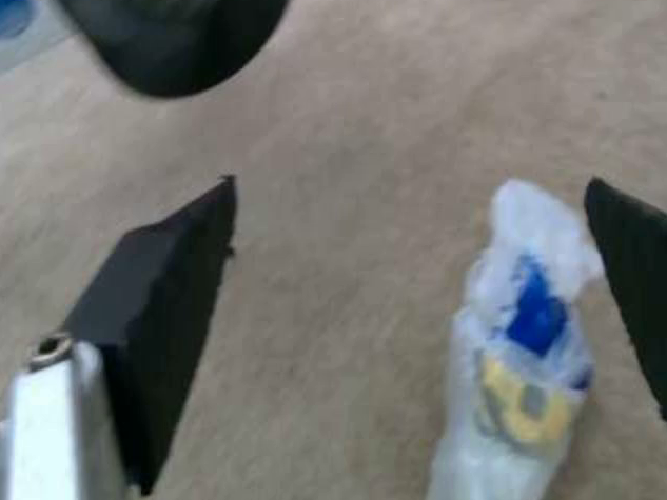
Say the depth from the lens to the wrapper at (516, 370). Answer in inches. 9.7
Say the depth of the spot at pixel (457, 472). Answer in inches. 9.8
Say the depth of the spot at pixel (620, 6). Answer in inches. 20.8
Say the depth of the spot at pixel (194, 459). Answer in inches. 13.0
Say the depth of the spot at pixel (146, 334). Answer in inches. 3.6
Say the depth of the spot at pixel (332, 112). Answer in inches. 20.2
